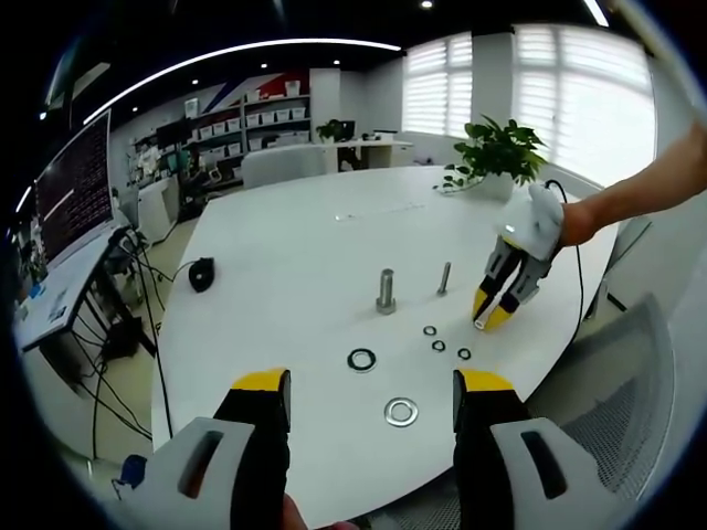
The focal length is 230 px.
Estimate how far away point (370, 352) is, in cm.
28.7
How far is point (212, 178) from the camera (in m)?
3.303
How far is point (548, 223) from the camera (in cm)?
17.9
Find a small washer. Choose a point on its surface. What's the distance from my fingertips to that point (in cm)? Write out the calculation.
Where the fingertips would meet: at (371, 378), depth ≈ 11.6 cm
Small washer: at (357, 352), depth ≈ 28.8 cm
Ahead = object depth - fingertip depth = 28.8 - 11.6 = 17.2 cm
Right of the fingertips ≈ -1.3 cm
Down from the fingertips ≈ 4.9 cm
Straight-line distance = sqrt(ahead^2 + right^2 + down^2) = sqrt(17.2^2 + (-1.3)^2 + 4.9^2) = 17.9 cm
